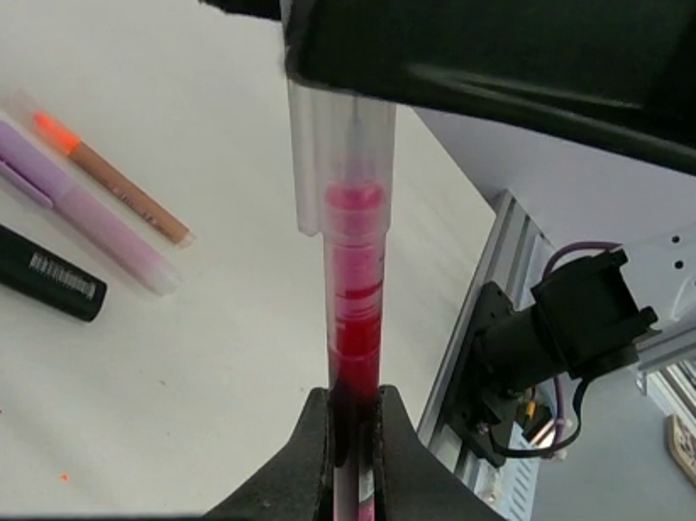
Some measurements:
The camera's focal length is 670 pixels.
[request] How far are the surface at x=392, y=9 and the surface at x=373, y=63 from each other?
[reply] 0.5 cm
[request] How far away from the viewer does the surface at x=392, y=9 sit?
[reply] 6.7 cm
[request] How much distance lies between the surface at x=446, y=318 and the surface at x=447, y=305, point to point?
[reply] 1.8 cm
